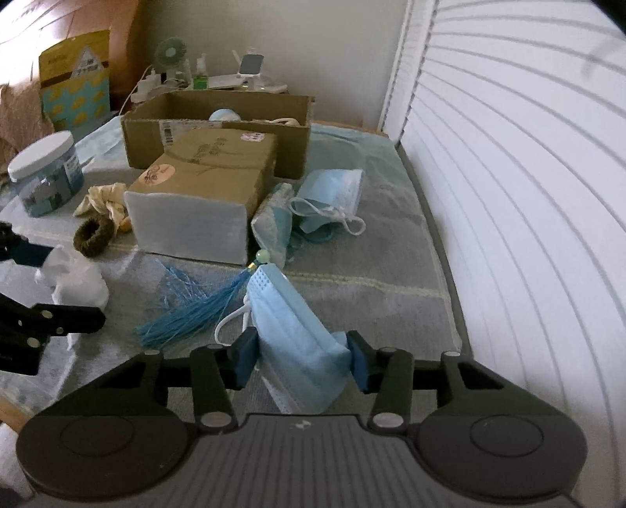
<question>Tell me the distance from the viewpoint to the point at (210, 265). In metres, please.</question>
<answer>Approximately 0.214 metres</answer>
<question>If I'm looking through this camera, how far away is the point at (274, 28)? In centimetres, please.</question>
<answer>Approximately 71.3 centimetres</answer>
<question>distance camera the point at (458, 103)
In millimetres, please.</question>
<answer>Approximately 261 millimetres</answer>
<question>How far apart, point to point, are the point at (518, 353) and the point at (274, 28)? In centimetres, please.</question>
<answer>Approximately 104.9 centimetres</answer>
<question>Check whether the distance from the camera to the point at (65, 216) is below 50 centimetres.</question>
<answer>Yes</answer>
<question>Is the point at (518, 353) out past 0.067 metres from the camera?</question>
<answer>Yes</answer>
